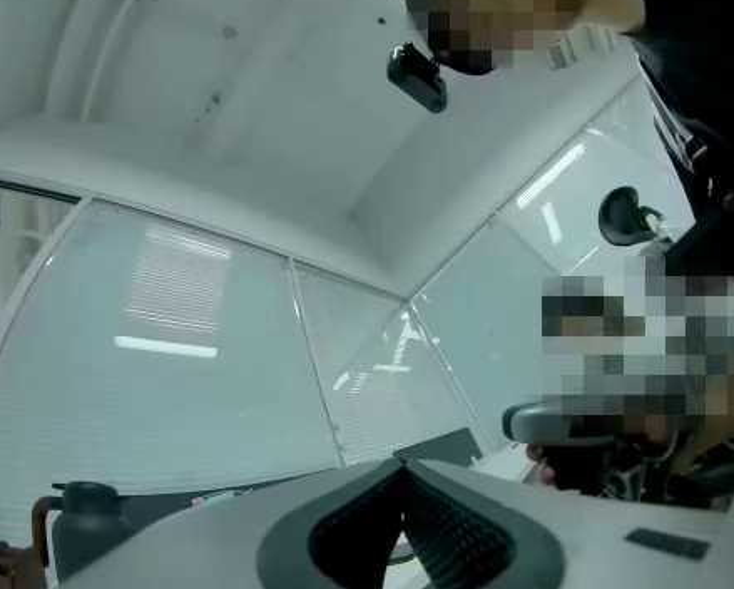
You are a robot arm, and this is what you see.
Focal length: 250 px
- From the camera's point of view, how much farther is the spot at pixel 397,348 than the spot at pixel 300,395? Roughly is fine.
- Approximately 0.7 m
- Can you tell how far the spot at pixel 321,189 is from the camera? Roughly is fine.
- Approximately 2.8 m
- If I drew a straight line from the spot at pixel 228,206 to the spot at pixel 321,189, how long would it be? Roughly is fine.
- Approximately 1.3 m
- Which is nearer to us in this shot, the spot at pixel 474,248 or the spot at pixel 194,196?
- The spot at pixel 194,196
